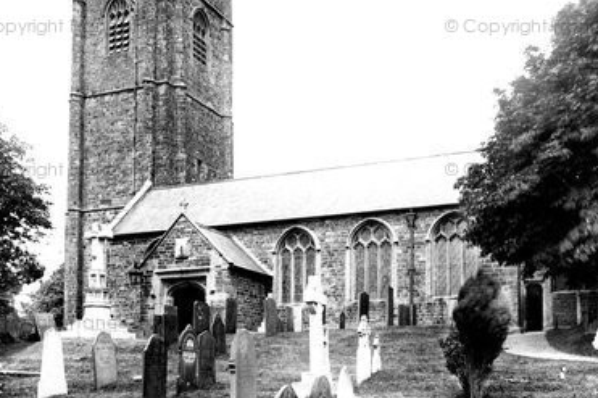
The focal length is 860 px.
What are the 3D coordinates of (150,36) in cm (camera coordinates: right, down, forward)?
(-674, -741, 3930)

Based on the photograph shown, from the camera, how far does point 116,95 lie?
39800 mm

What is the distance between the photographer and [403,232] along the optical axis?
1195 inches

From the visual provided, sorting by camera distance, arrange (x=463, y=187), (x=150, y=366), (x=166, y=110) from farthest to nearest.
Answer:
(x=166, y=110) → (x=463, y=187) → (x=150, y=366)

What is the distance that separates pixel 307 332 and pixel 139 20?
20.0 metres

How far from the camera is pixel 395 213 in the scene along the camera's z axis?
100ft

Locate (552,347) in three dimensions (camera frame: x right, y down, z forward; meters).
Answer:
(6.59, 3.86, 22.38)

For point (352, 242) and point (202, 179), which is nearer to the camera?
point (352, 242)

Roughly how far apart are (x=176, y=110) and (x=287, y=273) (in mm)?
10998

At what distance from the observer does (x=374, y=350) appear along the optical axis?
1720 centimetres

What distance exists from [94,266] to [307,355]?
11774 millimetres

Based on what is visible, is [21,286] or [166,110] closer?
[21,286]

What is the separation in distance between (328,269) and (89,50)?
1753 cm

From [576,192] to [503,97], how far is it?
4028 millimetres

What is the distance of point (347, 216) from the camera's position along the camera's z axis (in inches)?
1234

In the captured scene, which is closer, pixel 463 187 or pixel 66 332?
pixel 463 187

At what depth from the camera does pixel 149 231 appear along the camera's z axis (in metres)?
33.0

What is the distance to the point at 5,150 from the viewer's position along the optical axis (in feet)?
95.1

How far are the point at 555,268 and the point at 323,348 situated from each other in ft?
24.9

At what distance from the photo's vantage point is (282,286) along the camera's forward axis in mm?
31961

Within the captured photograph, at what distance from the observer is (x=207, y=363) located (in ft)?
49.2

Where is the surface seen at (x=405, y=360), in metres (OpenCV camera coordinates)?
(2.33, 3.53, 18.95)

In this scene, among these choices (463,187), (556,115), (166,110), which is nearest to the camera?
(556,115)
